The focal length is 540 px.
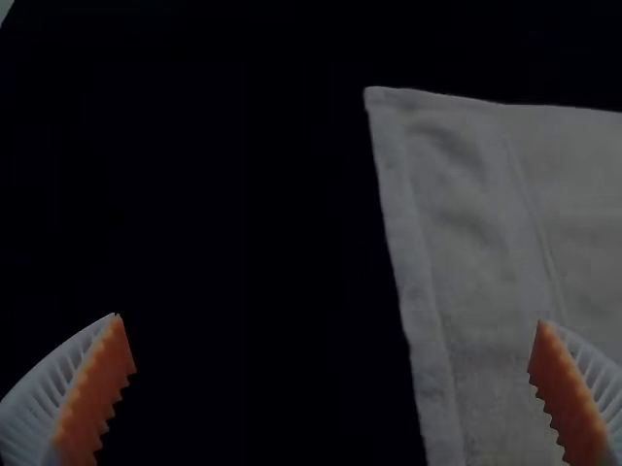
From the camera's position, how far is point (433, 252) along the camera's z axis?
0.262m

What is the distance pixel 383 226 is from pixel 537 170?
0.108 metres

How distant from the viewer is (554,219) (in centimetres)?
28.2

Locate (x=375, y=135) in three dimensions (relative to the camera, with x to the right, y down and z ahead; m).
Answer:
(0.023, -0.060, 0.296)

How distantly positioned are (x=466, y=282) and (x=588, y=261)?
80 mm

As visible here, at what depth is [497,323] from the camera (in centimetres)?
24.6

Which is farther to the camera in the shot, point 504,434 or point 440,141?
point 440,141

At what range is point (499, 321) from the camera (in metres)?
0.246

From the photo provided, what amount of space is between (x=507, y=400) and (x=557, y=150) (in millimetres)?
167

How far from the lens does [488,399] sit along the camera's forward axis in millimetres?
226

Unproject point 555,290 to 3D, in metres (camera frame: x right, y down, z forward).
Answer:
(0.115, 0.025, 0.259)

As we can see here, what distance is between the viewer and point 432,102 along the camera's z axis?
31.5 centimetres

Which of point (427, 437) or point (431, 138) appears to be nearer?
point (427, 437)

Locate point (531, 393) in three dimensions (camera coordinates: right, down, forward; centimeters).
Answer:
(9.2, 7.1, 22.9)

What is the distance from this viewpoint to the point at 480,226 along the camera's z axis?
0.896ft

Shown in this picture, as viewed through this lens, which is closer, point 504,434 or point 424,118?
point 504,434

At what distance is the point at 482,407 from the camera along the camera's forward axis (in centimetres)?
22.4

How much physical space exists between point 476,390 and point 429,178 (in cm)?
11.7

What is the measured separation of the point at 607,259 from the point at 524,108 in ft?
0.383

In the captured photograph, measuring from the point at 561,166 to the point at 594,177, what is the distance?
0.084ft

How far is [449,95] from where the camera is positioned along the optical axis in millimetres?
321
